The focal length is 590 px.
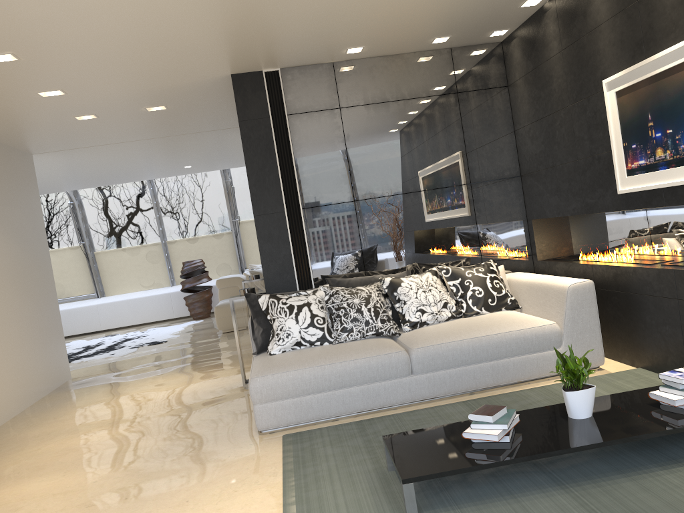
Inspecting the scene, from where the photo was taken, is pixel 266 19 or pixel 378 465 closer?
pixel 378 465

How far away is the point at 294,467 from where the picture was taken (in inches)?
135

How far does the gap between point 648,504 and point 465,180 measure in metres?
3.70

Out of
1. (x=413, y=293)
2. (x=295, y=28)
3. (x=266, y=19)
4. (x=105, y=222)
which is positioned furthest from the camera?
(x=105, y=222)

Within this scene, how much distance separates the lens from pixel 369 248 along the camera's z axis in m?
5.60

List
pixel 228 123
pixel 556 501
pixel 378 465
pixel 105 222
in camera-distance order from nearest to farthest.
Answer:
pixel 556 501
pixel 378 465
pixel 228 123
pixel 105 222

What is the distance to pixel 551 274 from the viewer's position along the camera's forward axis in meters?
5.46

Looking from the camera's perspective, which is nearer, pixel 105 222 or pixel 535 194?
pixel 535 194

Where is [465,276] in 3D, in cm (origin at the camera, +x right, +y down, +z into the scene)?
(106, 17, 509)

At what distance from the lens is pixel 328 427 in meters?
4.04

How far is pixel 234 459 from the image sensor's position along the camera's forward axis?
3.75 meters

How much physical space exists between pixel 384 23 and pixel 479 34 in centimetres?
114

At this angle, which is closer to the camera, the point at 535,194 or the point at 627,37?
the point at 627,37

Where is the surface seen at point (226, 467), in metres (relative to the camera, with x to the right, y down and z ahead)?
(-0.71, 1.29, 3.64)

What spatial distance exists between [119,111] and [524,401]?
15.7 feet

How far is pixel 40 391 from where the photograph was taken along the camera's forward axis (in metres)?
6.64

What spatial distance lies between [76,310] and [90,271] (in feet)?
2.88

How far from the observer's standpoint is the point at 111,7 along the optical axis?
11.9 feet

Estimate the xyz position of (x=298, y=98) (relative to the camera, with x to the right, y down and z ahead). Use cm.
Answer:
(-41, -146, 549)

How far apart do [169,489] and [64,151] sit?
5.62 meters

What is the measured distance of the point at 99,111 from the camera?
5973 mm

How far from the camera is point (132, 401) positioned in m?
5.78

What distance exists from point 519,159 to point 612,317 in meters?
1.87
